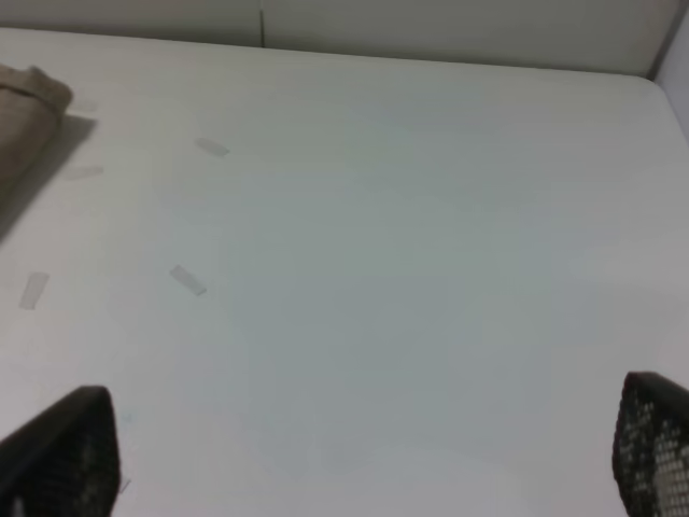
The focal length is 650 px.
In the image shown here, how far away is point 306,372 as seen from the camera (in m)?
0.419

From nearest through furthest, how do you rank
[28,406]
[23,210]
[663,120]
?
1. [28,406]
2. [23,210]
3. [663,120]

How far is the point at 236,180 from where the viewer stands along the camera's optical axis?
53.8 cm

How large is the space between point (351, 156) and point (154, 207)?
173mm

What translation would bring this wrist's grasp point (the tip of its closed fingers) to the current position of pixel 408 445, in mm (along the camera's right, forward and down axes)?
(35, 272, 79)

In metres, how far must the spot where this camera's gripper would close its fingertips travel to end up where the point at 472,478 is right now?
0.286

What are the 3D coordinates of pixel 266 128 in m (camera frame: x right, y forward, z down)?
(-0.068, 0.588, -0.121)

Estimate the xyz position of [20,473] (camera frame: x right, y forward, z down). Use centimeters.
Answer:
(-4.3, 8.7, 2.8)

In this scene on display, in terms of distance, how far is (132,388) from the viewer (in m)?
0.403

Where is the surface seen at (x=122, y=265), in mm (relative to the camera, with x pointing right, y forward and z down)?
(-157, 467, 2)

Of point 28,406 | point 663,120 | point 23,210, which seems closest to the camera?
point 28,406

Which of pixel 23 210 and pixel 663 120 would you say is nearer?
pixel 23 210

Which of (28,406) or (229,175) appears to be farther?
(229,175)

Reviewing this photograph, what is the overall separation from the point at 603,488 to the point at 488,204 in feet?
0.792

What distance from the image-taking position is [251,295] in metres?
0.458

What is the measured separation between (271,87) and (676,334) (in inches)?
16.19

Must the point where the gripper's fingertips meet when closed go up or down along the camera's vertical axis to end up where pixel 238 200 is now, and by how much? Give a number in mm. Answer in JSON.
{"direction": "up", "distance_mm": 80}

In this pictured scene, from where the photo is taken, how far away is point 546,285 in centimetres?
48.3

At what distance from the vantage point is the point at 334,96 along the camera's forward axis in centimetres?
62.8

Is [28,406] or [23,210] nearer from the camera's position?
[28,406]

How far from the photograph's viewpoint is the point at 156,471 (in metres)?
0.369

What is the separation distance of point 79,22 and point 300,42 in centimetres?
22.4

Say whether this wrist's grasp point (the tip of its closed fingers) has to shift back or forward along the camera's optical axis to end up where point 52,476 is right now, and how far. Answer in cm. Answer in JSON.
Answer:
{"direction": "back", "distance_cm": 2.5}

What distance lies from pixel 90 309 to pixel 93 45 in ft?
1.116

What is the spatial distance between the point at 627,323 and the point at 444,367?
14.1 centimetres

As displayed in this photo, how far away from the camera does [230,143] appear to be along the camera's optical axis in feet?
1.866

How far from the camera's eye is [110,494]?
115mm
